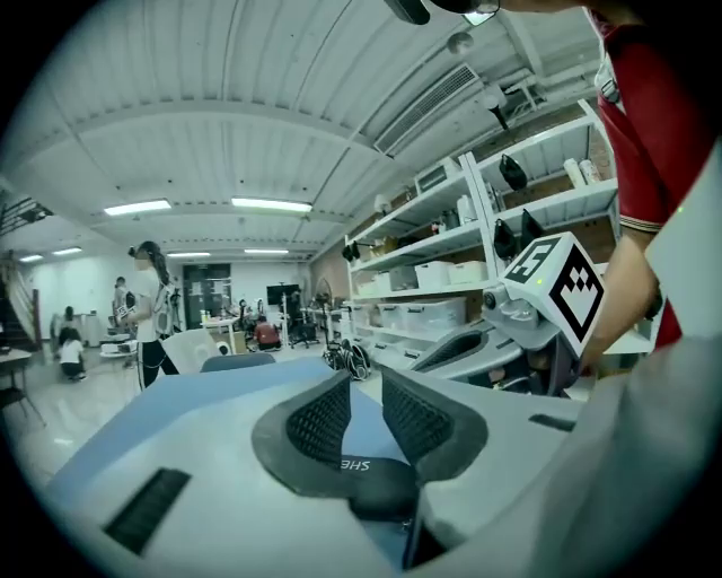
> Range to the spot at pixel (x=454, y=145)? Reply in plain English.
The distance between the lens and the spot at pixel (x=454, y=145) is 1.59 m.
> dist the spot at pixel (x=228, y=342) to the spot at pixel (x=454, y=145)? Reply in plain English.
The vector from the spot at pixel (x=228, y=342) to the spot at pixel (x=454, y=145) has a length of 4.95 m.
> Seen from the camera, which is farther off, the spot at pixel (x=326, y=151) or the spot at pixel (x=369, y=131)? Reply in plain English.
Between the spot at pixel (x=369, y=131) and the spot at pixel (x=326, y=151), the one that lies farther from the camera is the spot at pixel (x=326, y=151).
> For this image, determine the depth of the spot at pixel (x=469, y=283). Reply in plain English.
The z-distance from the camera to the spot at pixel (x=469, y=283) is 1.16 m.
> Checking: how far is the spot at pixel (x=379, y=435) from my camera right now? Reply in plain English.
By my estimate, the spot at pixel (x=379, y=435) is 0.23 m from the camera.
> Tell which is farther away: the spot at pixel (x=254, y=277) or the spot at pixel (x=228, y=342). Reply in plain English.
When the spot at pixel (x=254, y=277) and the spot at pixel (x=228, y=342) are compared by camera distance, the farther is the spot at pixel (x=254, y=277).
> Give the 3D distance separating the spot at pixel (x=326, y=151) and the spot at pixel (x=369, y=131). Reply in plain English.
The spot at pixel (x=326, y=151) and the spot at pixel (x=369, y=131) sit about 0.64 m from each other.
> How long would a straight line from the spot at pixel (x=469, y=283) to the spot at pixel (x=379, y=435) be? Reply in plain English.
Going straight from the spot at pixel (x=469, y=283) to the spot at pixel (x=379, y=435) covers 1.23 m.
